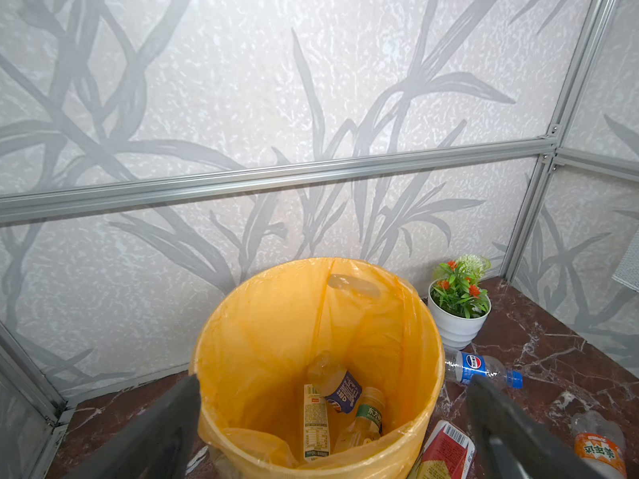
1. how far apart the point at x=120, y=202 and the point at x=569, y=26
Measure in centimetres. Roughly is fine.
About 93 centimeters.
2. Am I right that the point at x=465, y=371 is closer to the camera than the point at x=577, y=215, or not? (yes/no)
Yes.
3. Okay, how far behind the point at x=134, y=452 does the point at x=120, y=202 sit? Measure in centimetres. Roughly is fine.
About 36 centimeters.
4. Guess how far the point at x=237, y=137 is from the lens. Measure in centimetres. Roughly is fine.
About 47 centimeters.
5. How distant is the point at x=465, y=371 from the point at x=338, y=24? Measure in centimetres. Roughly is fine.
About 63 centimeters.
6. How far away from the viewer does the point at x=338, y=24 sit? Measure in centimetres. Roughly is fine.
About 44 centimeters.
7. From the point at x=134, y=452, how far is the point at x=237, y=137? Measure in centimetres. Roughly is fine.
About 46 centimeters.
